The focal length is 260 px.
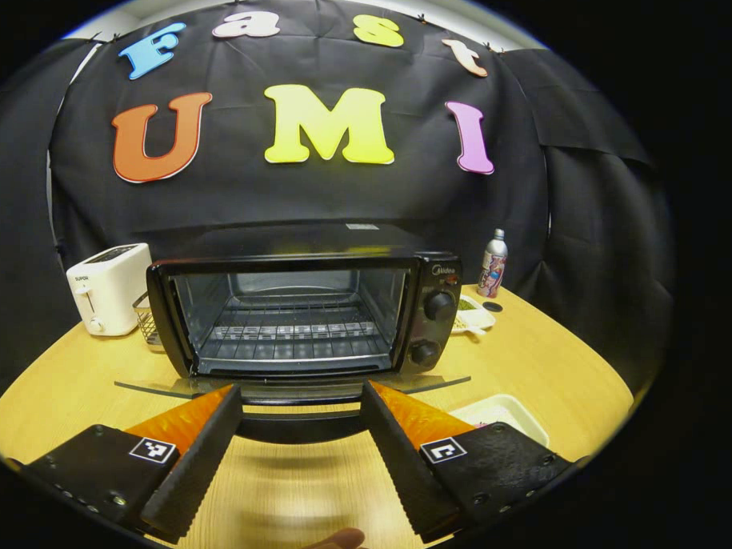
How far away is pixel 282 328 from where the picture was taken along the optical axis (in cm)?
37.3

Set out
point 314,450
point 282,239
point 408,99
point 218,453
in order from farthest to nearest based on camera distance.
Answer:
point 408,99
point 282,239
point 314,450
point 218,453

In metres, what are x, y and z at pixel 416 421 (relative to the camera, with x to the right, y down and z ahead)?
(0.028, 0.076, 0.100)

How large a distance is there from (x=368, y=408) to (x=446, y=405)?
0.749 feet

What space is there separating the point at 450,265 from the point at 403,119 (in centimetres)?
66.9

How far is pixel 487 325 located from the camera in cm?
48.6

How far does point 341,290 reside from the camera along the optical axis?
498 millimetres

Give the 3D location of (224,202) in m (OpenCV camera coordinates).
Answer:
(-0.360, -0.223, 0.571)

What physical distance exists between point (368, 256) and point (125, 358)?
1.457 ft

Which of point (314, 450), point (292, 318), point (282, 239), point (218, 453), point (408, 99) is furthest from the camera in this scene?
point (408, 99)

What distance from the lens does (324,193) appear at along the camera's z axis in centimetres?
66.3

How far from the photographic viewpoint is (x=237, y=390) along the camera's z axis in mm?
125

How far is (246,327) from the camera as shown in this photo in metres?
0.357

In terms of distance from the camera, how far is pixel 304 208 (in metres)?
0.657

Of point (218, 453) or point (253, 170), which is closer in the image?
point (218, 453)

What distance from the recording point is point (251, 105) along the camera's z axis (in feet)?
1.661

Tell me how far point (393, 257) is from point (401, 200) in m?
0.539

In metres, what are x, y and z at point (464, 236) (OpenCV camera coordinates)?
(0.354, -0.150, 0.853)

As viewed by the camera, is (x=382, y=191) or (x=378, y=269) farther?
(x=382, y=191)

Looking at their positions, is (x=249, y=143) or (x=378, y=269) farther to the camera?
(x=249, y=143)

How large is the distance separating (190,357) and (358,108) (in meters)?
0.807

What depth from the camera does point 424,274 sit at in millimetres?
271

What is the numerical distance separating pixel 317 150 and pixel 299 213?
211mm
